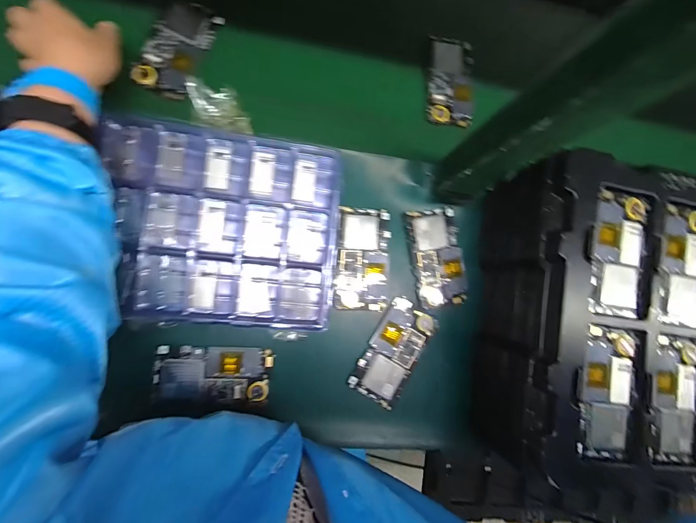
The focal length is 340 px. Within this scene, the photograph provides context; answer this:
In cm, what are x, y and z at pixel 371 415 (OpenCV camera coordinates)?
(2.9, 19.1, 41.5)

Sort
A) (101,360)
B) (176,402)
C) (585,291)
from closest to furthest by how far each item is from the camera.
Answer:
1. (101,360)
2. (585,291)
3. (176,402)

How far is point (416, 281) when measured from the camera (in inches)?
16.73

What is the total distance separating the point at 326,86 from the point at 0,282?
0.428 m

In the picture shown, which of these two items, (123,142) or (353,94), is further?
(353,94)

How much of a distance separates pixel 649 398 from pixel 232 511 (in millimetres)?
403

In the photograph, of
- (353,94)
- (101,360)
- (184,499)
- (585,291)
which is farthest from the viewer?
(353,94)

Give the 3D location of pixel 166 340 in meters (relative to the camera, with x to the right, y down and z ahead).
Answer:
(-0.200, 0.087, 0.370)

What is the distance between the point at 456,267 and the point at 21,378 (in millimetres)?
410

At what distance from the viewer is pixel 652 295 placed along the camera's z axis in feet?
1.125

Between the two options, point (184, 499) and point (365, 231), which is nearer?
point (184, 499)

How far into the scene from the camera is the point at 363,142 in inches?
20.61

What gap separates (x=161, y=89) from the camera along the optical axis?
0.393m

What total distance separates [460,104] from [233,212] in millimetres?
341

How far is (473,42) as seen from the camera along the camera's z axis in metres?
0.558

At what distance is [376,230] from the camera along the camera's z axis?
16.48 inches

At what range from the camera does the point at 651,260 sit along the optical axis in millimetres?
352

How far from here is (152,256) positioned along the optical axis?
345mm

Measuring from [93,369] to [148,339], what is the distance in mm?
117

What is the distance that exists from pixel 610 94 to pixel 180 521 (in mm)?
357

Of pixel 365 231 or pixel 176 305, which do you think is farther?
pixel 365 231

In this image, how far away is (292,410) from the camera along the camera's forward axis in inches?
15.34

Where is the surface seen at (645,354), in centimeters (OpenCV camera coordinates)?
(30.1, 9.4, 33.9)
